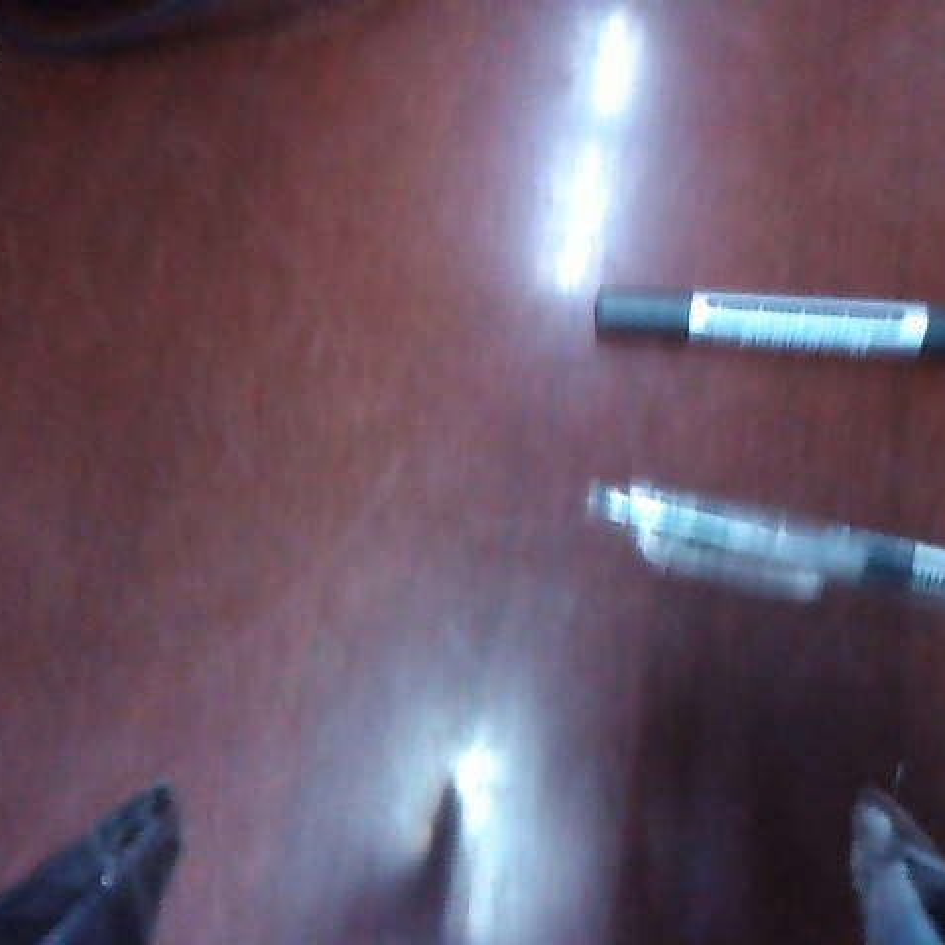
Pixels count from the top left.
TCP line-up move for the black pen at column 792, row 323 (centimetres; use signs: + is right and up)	5.4, 0.6
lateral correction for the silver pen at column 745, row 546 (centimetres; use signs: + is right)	4.1
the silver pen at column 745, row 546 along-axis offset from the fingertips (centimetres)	10.4
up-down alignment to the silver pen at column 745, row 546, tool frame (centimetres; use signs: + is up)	-3.3
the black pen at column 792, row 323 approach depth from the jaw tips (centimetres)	14.3
